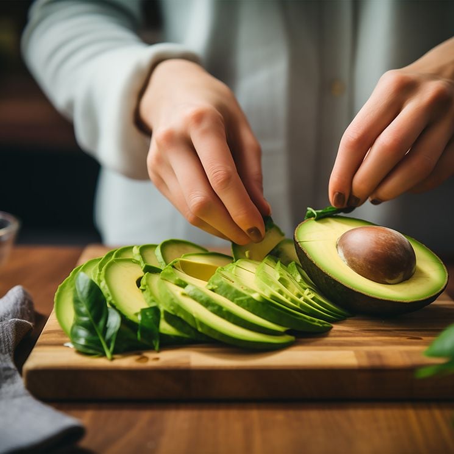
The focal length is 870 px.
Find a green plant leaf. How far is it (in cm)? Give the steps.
Location: (92, 319)
Edge pixels: (81, 272), (100, 354)
Size in pixels = √((100 − 81)² + (354 − 272)²) = 84 px
Real size ≈ 5.2 cm
Distance from the camera = focal length × real size / size in pixels = 870 × 5.2 / 84 = 53.9 cm
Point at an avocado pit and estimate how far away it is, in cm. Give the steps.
Location: (378, 253)
Edge pixels: (337, 239), (415, 267)
Size in pixels = √((415 − 337)² + (267 − 239)²) = 83 px
Real size ≈ 5.5 cm
Distance from the camera = focal length × real size / size in pixels = 870 × 5.5 / 83 = 57.7 cm
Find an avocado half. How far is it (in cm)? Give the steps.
Location: (358, 285)
Edge pixels: (295, 245), (436, 297)
Size in pixels = √((436 − 295)² + (297 − 245)²) = 150 px
Real size ≈ 10.1 cm
Distance from the camera = focal length × real size / size in pixels = 870 × 10.1 / 150 = 58.6 cm
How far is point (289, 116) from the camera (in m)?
0.828
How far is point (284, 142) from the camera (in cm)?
83.2
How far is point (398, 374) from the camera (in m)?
0.525
